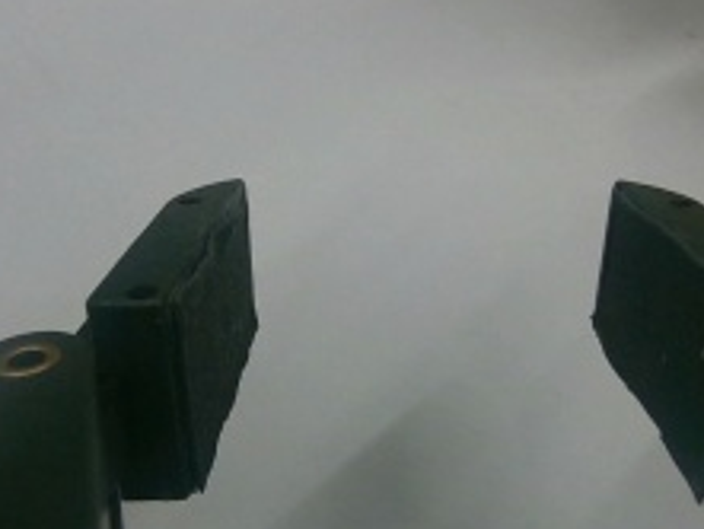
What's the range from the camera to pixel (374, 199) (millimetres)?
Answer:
180 millimetres from the camera.
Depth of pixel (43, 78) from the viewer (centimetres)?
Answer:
Around 20.8 centimetres.
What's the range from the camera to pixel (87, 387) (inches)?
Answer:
Roughly 2.8 inches.
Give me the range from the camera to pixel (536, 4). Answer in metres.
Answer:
Its depth is about 0.236 metres.
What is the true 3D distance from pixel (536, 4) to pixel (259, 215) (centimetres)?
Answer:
13.1 centimetres
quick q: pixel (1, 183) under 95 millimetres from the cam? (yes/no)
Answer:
No.
